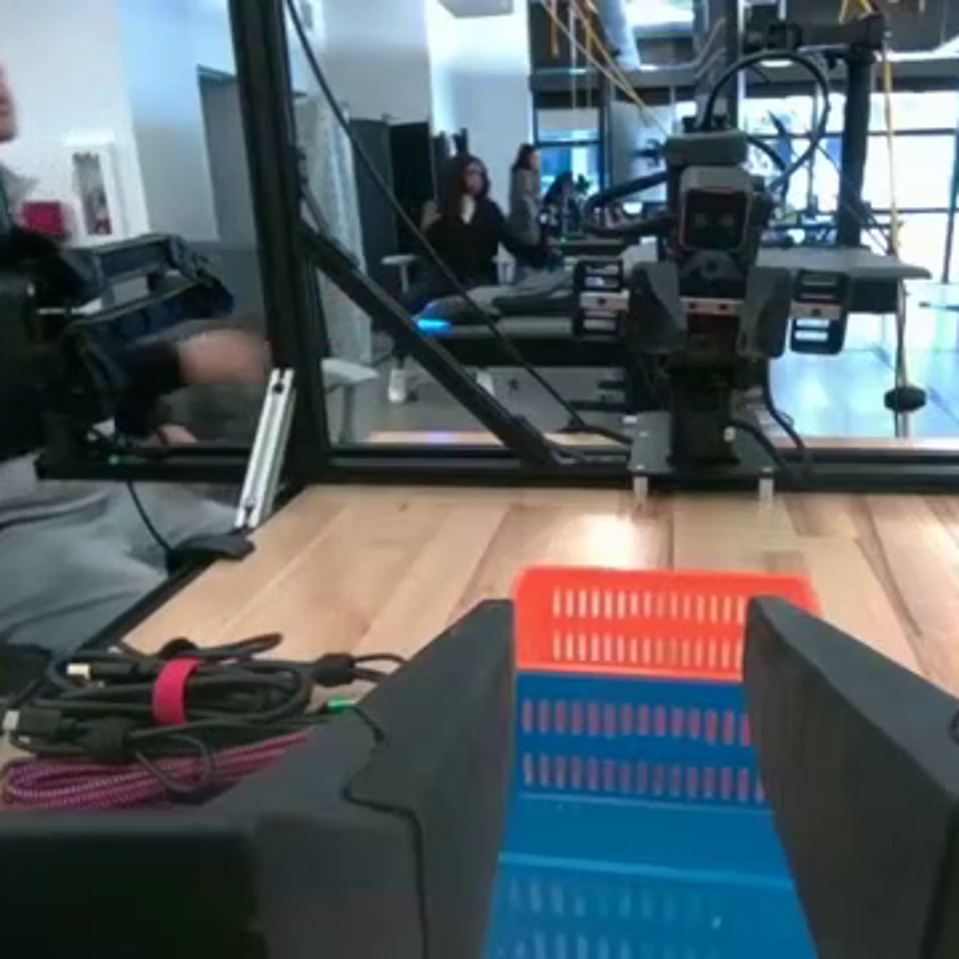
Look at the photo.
(1) Which direction and how far sideways to align the fingertips with the red strap?
Solution: 0.178 metres to the left.
(2) Is the gap between the fingertips and the orange basket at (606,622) smaller than 0.3 metres? True or false?
Solution: False.
(3) depth from camera for the red strap
Solution: 0.377 metres.
